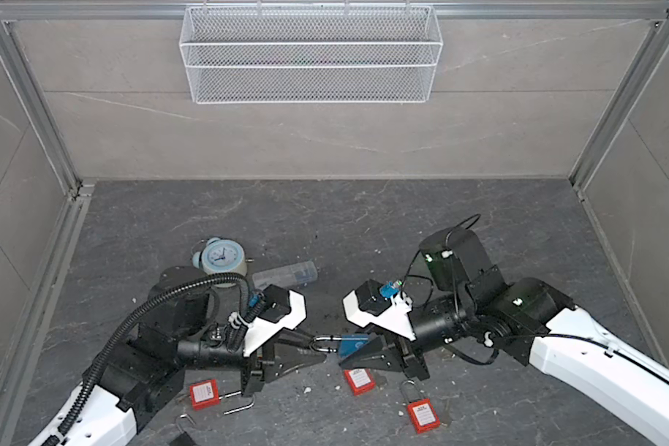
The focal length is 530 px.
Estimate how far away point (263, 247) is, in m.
1.112
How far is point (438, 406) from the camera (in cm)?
90.5
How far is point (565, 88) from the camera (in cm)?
109.4
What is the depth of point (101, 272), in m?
1.093
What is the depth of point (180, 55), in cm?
87.7
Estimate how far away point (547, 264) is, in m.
1.092
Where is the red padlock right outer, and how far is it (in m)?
(424, 417), 0.871 m
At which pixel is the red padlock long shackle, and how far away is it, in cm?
(203, 395), 89.2 cm
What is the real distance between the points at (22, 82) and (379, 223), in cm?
76.8
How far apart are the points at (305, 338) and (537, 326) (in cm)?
26.9
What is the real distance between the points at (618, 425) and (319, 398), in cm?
49.7
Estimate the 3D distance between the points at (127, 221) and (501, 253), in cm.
79.8
